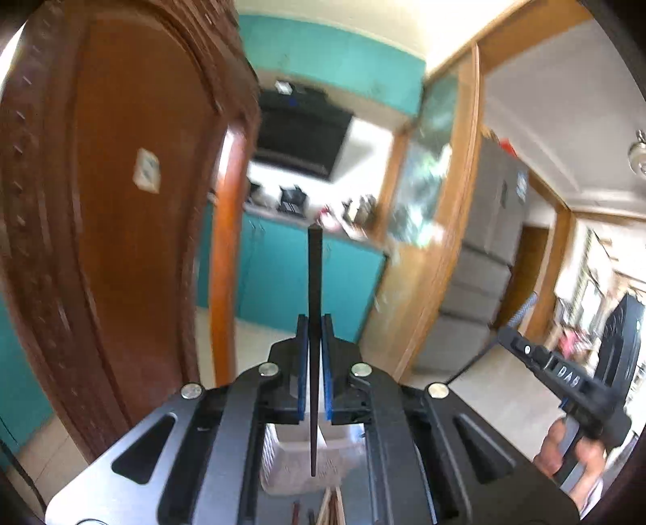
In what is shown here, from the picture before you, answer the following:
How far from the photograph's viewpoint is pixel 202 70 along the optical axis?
147mm

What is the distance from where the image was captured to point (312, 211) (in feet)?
6.210

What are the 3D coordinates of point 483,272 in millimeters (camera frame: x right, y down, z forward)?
(1216, 56, 1493)

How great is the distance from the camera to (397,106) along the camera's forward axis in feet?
4.722

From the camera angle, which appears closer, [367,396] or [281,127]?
[367,396]

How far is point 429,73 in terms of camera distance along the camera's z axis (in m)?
1.335

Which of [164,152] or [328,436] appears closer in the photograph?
[164,152]

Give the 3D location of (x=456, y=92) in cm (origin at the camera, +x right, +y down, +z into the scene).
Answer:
(82.3, -99.5, 100.3)

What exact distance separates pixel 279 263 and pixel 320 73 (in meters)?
1.334

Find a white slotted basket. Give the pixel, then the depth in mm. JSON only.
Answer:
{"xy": [295, 465], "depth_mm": 218}

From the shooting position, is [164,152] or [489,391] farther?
[489,391]

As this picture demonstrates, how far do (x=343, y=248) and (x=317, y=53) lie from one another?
1.429m

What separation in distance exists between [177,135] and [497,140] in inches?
89.52

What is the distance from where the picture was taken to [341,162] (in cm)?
190.1

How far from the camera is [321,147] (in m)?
1.647

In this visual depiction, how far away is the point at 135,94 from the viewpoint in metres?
0.092

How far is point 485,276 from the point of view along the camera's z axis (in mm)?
1501

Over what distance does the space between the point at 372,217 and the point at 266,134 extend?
1.027 m
